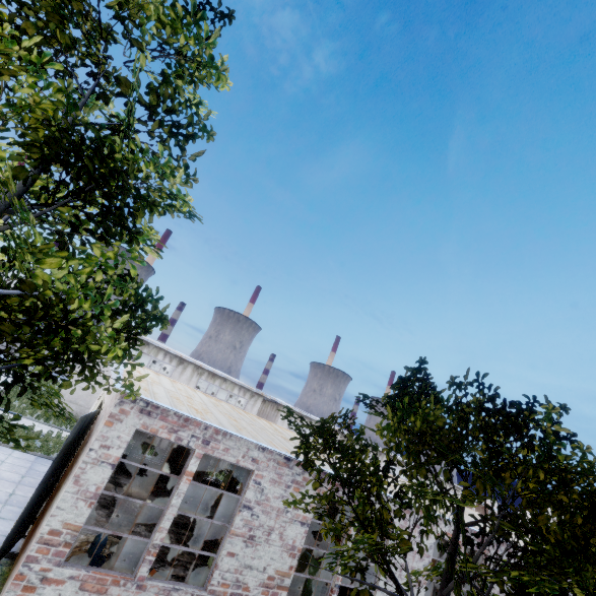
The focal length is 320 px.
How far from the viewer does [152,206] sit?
384 centimetres

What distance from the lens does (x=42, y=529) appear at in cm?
713

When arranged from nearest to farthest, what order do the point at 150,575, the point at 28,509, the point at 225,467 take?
the point at 28,509 → the point at 150,575 → the point at 225,467

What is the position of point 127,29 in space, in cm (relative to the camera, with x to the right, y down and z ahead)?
(-247, -387, 478)

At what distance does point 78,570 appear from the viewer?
24.1ft

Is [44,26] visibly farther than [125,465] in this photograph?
No

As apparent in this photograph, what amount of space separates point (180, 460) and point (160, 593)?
12.6m

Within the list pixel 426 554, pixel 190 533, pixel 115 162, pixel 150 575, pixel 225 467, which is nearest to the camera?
pixel 115 162

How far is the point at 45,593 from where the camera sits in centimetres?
696

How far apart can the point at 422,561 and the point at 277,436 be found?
740cm

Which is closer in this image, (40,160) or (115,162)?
(115,162)

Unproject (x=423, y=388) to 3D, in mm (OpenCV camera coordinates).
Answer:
(2865, 2071, 7374)

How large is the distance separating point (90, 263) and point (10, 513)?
11.7m

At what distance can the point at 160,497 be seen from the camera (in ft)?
56.4

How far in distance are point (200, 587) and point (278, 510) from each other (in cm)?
272

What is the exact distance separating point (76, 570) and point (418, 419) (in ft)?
27.8

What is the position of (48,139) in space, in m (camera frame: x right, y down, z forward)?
(-2.89, -1.83, 3.78)

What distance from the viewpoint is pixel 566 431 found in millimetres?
5180

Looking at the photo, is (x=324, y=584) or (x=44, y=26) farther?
(x=324, y=584)

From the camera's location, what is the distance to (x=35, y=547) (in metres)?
7.00

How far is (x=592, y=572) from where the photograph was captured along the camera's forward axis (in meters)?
3.86

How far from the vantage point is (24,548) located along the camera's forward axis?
801 cm

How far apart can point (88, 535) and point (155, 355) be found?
19335 mm
